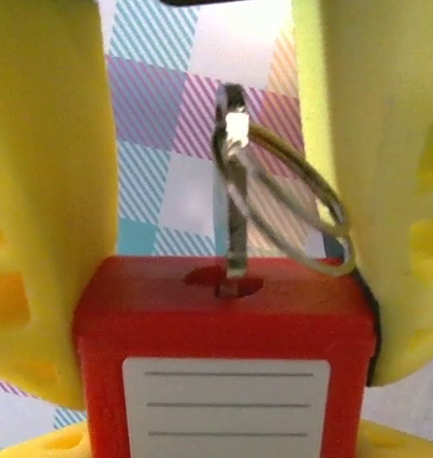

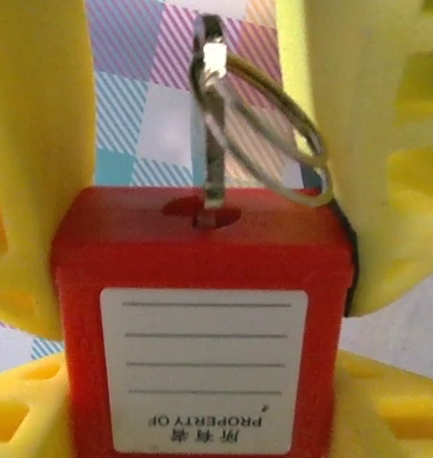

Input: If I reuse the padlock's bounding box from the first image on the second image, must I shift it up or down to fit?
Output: up
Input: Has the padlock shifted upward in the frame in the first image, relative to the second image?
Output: no
